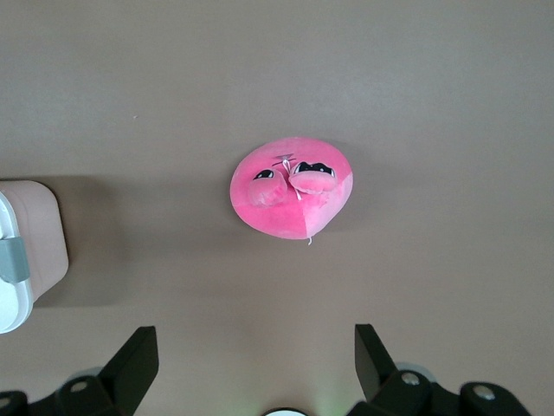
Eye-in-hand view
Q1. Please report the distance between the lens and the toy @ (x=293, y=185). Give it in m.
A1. 0.412 meters

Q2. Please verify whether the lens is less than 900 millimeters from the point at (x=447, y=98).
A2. yep

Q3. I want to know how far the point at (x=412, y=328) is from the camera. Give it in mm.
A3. 644 millimeters

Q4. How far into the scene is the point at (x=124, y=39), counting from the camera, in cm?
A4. 54.1 centimeters

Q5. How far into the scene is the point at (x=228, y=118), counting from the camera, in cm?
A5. 56.4 centimeters

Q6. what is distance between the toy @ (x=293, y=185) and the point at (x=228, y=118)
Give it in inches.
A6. 8.8 inches

